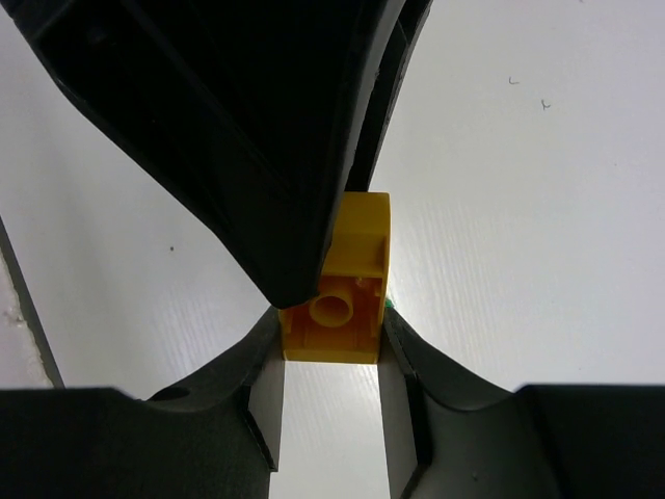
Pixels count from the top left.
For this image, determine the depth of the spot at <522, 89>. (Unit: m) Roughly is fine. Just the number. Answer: 0.31
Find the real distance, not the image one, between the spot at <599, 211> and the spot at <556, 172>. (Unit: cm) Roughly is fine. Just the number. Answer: 5
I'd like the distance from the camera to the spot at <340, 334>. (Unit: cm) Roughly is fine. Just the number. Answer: 13
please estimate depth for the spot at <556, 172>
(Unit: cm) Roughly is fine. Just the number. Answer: 32
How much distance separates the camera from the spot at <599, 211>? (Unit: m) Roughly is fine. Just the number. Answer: 0.33
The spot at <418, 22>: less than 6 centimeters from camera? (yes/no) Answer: No.
